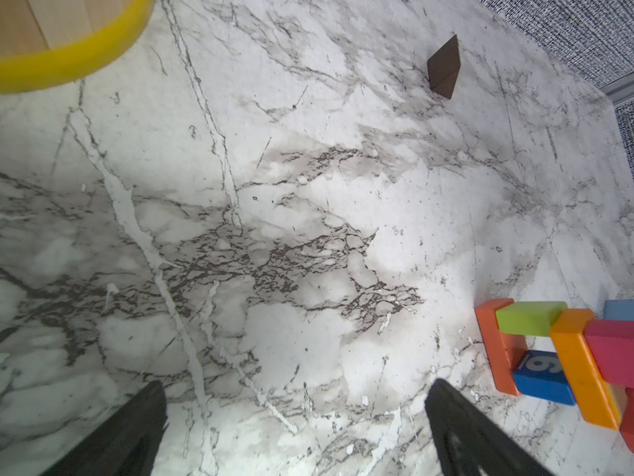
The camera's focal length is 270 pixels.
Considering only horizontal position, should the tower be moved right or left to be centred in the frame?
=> Left
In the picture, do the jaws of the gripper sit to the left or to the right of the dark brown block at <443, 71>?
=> Left
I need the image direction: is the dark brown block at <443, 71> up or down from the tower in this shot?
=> Up
